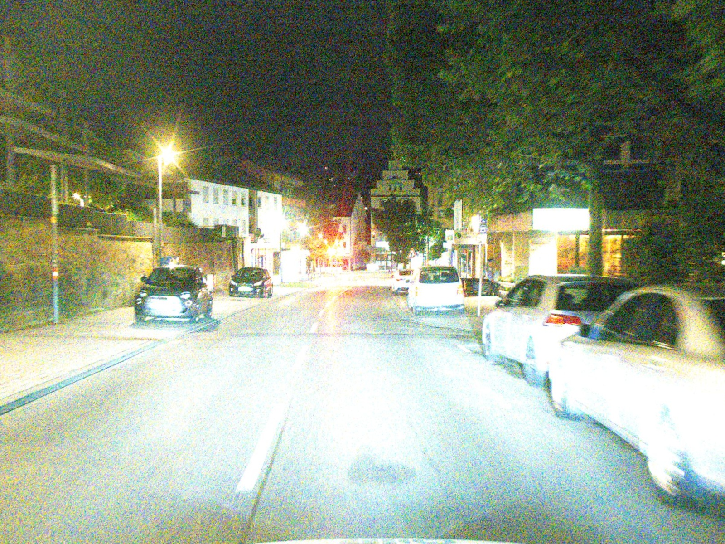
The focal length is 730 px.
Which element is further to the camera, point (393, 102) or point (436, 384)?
point (393, 102)

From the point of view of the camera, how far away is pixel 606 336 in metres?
6.93

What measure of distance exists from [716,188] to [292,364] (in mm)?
9595

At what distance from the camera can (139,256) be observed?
29258 millimetres

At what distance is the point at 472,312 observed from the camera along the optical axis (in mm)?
25215

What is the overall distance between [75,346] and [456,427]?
9078mm

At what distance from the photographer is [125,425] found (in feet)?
23.7

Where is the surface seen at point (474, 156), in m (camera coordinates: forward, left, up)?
(21.03, -3.21, 3.16)

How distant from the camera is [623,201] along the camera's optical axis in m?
23.9

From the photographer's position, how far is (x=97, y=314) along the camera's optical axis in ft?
73.9

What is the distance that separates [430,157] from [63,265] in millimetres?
10885

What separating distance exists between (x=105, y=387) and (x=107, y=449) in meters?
3.58

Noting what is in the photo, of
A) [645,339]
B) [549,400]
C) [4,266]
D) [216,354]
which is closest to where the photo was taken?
[645,339]

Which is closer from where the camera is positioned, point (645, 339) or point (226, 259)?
point (645, 339)

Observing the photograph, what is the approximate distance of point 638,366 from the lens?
18.4ft

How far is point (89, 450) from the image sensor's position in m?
6.28

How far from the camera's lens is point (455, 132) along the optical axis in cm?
2189

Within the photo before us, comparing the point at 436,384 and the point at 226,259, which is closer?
the point at 436,384

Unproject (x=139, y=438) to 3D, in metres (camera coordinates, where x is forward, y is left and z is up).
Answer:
(6.69, 2.04, -1.45)

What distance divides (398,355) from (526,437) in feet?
20.1

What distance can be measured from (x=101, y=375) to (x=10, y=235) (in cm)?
744

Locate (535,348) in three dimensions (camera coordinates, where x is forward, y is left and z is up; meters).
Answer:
(9.82, -2.32, -0.98)

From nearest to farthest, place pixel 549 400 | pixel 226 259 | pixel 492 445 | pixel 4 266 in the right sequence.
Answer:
1. pixel 492 445
2. pixel 549 400
3. pixel 4 266
4. pixel 226 259
